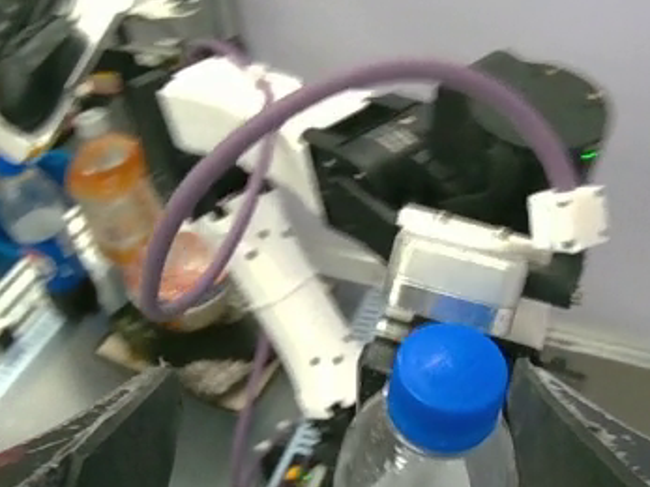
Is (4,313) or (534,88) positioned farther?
(4,313)

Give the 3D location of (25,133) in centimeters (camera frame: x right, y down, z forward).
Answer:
(-25.1, -9.1, 63.4)

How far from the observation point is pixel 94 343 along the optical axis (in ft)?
2.891

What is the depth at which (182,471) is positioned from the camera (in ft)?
2.436

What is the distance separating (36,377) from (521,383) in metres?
0.819

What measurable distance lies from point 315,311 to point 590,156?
347mm

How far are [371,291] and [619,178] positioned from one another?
0.317 meters

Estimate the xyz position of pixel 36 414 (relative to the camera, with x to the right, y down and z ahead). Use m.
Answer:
(-0.317, 0.189, 0.812)

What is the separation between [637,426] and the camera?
0.730m

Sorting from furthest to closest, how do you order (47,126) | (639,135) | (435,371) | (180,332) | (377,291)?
(377,291) → (180,332) → (639,135) → (47,126) → (435,371)

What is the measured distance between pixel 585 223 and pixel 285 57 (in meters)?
0.630

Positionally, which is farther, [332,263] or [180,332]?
[332,263]

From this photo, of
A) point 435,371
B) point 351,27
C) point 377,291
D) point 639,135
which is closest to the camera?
point 435,371

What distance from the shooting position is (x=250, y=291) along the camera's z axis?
0.594 m

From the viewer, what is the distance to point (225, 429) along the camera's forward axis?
2.533ft

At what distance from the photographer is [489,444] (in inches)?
7.72

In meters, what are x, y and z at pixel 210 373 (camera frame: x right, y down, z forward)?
(-0.123, 0.142, 0.796)

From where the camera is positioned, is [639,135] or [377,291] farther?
[377,291]

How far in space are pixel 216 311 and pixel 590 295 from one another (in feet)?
1.431

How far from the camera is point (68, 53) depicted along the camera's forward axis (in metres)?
0.637

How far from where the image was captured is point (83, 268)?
0.870 m

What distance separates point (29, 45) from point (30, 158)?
0.302 feet

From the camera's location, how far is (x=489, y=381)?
0.590 feet
